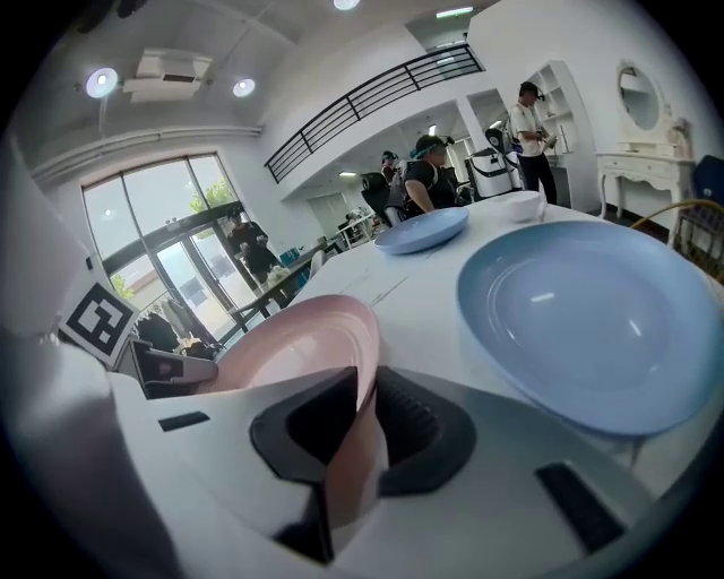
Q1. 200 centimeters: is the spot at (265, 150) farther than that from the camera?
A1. Yes

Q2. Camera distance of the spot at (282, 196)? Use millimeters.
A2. Maybe 4594 millimeters.

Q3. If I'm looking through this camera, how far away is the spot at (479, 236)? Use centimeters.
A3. Approximately 27.9 centimeters.

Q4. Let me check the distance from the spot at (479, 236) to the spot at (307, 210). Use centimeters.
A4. 634.4 centimeters

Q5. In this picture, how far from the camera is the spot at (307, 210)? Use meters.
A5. About 5.568 meters from the camera.

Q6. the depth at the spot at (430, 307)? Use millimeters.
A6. That's 198 millimeters.

